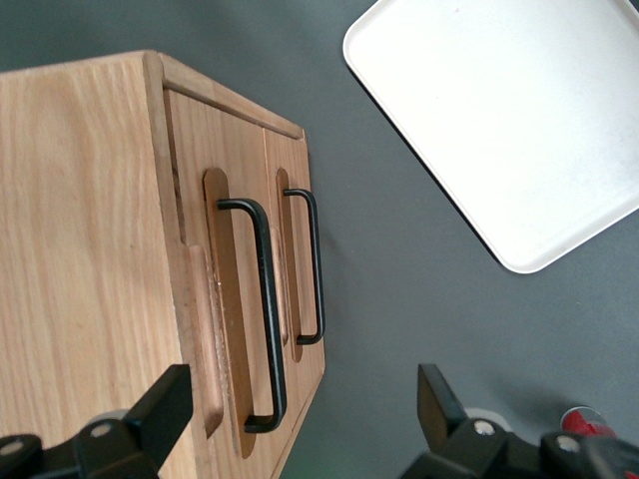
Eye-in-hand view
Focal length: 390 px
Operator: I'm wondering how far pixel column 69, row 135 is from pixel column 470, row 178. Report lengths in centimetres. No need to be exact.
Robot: 42
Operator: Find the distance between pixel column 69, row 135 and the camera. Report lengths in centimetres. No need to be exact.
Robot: 21
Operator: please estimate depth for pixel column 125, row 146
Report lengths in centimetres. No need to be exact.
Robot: 20
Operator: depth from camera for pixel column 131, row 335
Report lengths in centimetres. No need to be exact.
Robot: 22
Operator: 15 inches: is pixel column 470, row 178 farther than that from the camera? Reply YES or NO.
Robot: YES
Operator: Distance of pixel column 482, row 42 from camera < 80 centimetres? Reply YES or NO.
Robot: YES
